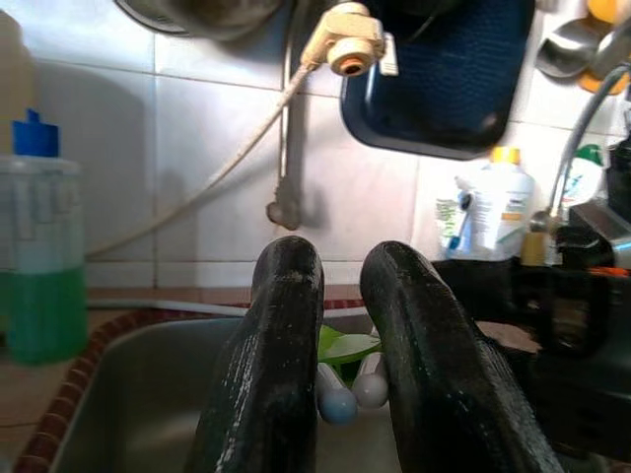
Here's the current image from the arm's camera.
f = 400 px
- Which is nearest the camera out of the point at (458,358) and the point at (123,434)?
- The point at (458,358) sits closer.
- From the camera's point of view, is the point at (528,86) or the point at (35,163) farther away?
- Farther: the point at (528,86)
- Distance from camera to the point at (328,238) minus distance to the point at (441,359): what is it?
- 51.8 centimeters farther.
